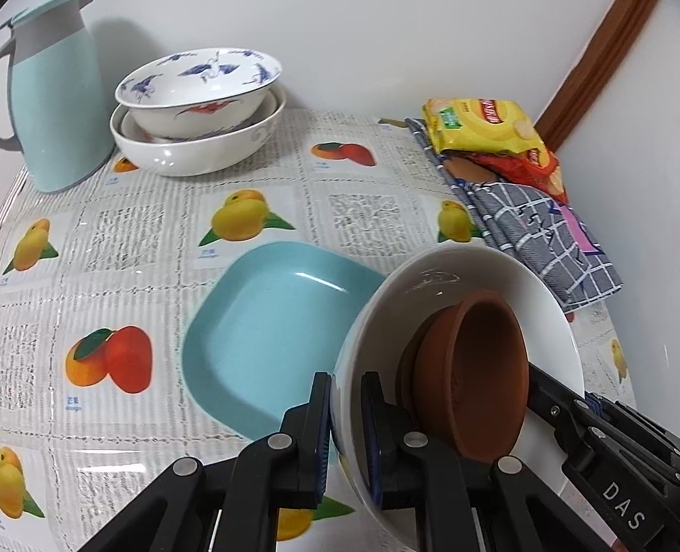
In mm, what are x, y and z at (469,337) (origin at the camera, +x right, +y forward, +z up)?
(57, 125, -26)

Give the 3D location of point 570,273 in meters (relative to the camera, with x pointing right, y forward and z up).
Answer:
(0.312, 0.332, 0.011)

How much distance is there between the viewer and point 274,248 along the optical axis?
0.742 ft

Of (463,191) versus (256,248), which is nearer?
(256,248)

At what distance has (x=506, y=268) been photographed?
0.125 meters

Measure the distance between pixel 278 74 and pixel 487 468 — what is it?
0.334 meters

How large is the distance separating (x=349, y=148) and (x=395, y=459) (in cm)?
37.8

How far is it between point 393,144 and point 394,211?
0.494 feet

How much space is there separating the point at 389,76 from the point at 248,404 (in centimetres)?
48.3

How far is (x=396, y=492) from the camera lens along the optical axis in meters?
0.060

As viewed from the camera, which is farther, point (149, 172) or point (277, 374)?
point (149, 172)

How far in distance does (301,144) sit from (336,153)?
0.045m

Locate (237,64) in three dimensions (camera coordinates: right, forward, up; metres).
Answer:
(-0.126, 0.302, 0.267)

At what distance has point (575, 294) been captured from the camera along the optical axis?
325 millimetres

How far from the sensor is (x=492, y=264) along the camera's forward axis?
0.125 metres

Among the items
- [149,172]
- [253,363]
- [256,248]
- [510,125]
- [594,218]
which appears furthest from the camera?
[594,218]

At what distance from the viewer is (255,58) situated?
0.964ft

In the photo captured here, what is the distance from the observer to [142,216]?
0.251 meters

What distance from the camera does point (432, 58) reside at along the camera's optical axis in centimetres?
39.1

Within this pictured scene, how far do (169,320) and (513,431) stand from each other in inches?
9.23

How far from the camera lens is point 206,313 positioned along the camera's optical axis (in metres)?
0.195

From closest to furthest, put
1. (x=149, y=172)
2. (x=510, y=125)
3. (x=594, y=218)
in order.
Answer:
(x=149, y=172) → (x=510, y=125) → (x=594, y=218)
